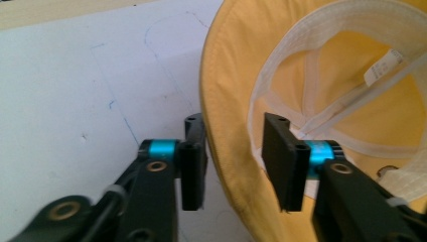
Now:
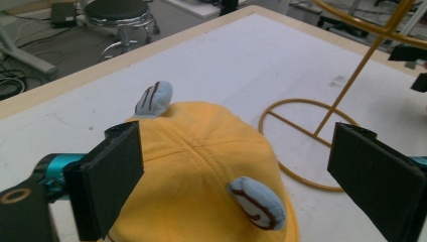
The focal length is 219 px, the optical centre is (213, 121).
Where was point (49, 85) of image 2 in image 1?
out of view
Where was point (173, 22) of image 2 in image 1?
out of view
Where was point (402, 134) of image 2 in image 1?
out of view
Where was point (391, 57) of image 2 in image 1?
out of view
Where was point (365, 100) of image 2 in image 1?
out of view
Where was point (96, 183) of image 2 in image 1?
on the gripper
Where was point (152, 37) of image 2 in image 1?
out of view
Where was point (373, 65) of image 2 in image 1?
out of view
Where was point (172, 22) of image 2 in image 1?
out of view
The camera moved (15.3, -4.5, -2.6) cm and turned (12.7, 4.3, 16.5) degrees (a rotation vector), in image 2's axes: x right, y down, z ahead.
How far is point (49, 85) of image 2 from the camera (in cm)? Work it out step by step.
Match in image 1: out of view, so can't triangulate
Depth by eye ≈ 37.2 cm
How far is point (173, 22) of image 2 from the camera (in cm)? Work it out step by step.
Match in image 1: out of view, so can't triangulate
Depth by eye ≈ 197.6 cm
